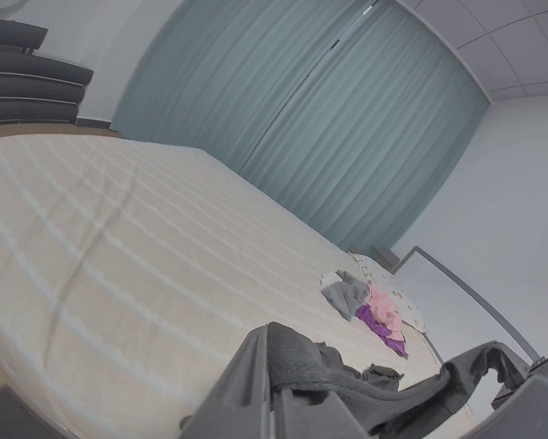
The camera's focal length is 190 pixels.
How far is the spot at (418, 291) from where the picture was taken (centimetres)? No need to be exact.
118

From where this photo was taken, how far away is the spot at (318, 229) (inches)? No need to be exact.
72

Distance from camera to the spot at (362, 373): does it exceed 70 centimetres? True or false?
False.

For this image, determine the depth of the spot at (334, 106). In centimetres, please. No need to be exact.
150

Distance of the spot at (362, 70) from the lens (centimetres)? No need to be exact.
138

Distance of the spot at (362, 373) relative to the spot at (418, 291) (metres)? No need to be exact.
1.22

